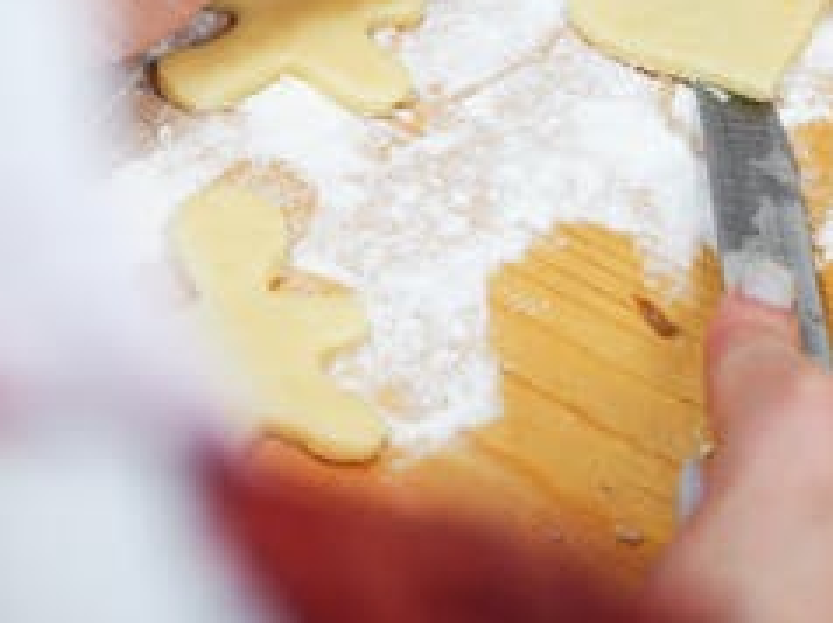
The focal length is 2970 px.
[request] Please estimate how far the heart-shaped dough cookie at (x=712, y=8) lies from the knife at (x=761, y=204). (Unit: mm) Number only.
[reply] 50
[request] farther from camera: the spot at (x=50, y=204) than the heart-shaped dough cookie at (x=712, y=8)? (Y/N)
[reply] N
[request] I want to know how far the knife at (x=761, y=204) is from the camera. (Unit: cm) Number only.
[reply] 55.1
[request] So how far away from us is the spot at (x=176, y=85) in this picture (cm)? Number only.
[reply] 57.8
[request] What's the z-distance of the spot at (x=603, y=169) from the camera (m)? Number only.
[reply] 0.569
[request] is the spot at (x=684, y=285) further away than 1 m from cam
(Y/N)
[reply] N
